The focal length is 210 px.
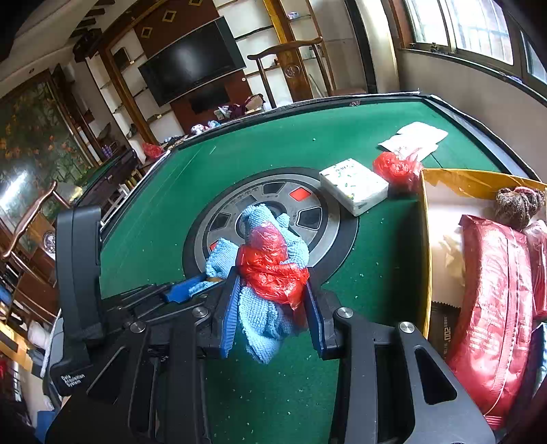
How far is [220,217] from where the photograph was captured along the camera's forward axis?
0.28 m

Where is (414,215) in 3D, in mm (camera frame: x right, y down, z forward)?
(157, -7, 192)

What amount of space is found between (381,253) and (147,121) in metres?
3.37

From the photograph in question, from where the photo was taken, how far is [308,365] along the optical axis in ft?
0.44

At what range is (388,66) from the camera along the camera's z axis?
118.9 cm

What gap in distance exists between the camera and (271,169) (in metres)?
0.33

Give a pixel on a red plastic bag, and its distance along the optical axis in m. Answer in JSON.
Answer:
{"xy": [397, 167], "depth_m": 0.207}

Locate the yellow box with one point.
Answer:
[455,179]

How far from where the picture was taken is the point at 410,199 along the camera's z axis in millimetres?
208

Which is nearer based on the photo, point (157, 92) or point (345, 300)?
point (345, 300)

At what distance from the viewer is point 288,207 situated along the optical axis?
249 millimetres

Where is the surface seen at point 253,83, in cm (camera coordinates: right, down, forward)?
(-20.8, -168.3, 216.5)

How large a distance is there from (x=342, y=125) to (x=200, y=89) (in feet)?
8.38

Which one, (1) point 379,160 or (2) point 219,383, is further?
(1) point 379,160

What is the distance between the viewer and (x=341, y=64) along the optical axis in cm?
172.6

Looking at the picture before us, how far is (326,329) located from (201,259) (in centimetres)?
19.1

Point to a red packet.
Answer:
[492, 294]

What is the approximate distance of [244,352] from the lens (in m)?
0.16

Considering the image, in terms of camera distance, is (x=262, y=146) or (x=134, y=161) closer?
(x=262, y=146)

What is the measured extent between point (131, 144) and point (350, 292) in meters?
3.52

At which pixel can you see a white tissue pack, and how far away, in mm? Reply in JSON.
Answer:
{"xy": [354, 186], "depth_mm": 214}
